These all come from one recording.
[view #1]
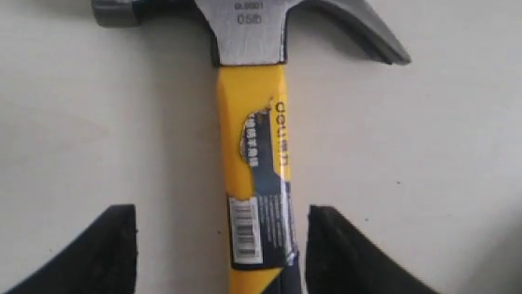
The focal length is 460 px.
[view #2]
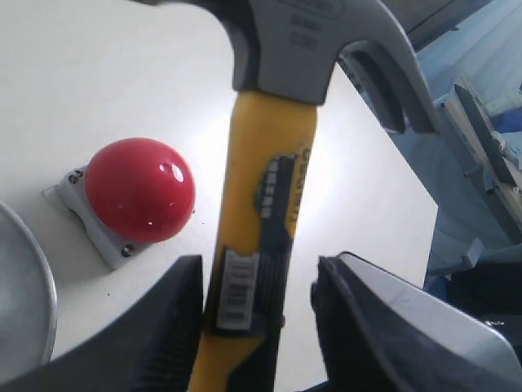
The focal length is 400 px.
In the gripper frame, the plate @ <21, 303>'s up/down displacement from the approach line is 0.09 m down.
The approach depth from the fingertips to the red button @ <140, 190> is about 0.17 m.
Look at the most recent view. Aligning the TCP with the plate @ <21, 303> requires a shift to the left.
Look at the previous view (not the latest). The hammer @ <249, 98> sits 0.05 m from the gripper's fingertips.
